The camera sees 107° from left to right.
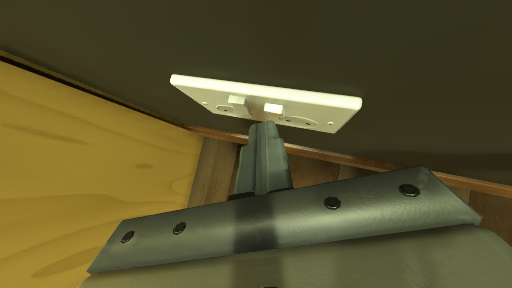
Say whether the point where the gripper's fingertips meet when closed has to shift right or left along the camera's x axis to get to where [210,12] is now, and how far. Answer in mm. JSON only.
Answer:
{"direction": "left", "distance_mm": 26}

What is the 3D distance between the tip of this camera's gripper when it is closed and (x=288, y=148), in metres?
0.294

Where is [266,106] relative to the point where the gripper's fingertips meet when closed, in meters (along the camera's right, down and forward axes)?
(0.001, -0.019, -0.008)

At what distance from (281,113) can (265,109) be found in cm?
1.2

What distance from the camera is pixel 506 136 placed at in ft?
0.448

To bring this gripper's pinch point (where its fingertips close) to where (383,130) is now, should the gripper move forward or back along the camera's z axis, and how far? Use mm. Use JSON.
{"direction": "forward", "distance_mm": 33}

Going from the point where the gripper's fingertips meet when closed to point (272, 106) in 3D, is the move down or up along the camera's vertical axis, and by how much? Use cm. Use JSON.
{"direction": "up", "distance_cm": 1.9}

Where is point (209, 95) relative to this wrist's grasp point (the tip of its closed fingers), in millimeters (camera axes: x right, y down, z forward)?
(-47, -33, 12)

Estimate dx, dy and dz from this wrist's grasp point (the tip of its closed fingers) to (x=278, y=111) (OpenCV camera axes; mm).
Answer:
(10, -15, -11)

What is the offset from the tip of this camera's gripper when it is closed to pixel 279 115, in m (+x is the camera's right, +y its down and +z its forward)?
(0.012, -0.015, 0.005)

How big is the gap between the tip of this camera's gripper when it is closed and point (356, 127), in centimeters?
10.5

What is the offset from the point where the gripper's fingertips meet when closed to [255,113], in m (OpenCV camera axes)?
(-0.007, -0.022, 0.039)

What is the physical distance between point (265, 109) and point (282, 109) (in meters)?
0.013

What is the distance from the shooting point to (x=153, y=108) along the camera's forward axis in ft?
1.178

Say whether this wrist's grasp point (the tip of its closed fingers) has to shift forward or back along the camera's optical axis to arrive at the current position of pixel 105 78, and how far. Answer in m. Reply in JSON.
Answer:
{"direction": "forward", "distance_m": 0.067}

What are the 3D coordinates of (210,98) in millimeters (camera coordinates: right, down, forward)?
(-41, -41, 173)

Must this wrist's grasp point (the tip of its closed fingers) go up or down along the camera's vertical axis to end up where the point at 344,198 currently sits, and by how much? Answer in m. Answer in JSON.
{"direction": "down", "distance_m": 0.025}

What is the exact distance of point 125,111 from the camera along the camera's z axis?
0.319m

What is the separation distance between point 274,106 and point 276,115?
0.057 ft

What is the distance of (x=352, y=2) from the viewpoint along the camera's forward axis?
61mm
